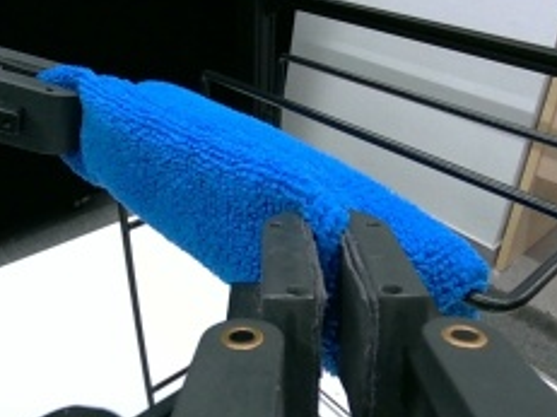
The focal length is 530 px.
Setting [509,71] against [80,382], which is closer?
[80,382]

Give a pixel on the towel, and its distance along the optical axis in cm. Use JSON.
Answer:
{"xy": [210, 172], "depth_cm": 11.7}

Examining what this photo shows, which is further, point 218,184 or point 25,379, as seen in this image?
point 25,379

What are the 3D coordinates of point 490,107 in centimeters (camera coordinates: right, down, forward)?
(55.1, -26.3, 136.8)

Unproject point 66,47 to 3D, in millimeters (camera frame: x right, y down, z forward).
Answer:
(-531, -404, 1309)

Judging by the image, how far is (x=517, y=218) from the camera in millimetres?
1430

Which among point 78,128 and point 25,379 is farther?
point 25,379

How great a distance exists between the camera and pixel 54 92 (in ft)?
0.567

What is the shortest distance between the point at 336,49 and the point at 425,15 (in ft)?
1.172

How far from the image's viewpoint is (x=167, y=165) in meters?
0.149

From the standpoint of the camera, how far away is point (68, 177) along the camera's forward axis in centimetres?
156.5

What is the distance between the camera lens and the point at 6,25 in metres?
1.194

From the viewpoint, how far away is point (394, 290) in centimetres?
6.9

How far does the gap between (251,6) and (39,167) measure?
29.39 inches

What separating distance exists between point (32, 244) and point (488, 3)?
55.09 inches

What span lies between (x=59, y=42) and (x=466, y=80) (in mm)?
1046

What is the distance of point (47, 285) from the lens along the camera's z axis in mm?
518

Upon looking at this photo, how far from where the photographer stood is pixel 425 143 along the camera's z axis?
5.088 ft
